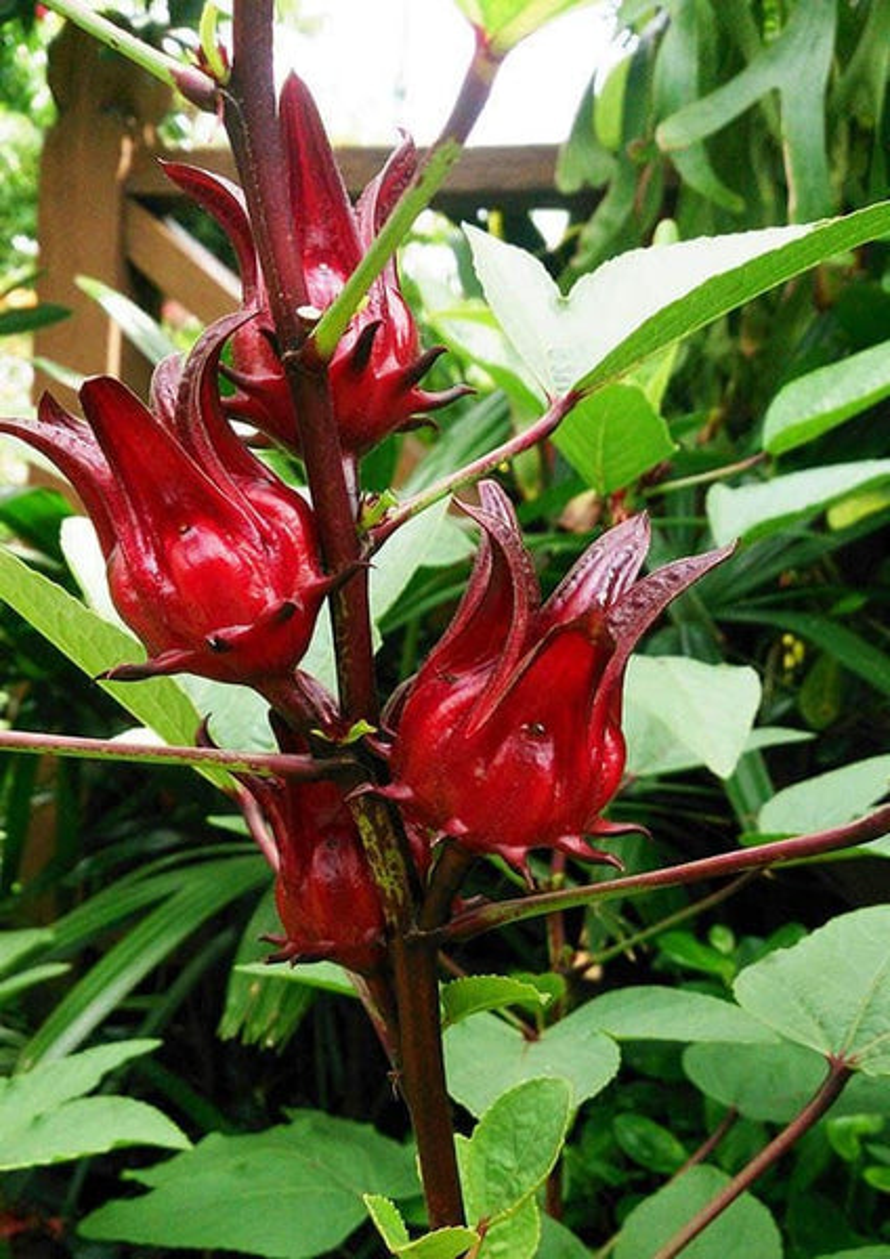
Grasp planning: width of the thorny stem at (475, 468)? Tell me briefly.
Best guess: 3 millimeters.
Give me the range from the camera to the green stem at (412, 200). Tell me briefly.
About 245 millimeters from the camera.
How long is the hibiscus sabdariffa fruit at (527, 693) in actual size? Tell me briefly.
Looks like 53 millimeters.
